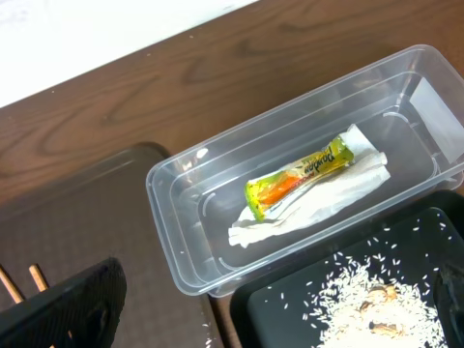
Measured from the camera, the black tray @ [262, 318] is 13.5 inches away.
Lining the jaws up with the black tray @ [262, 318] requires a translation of 0.6 inches left and 8.6 inches down.
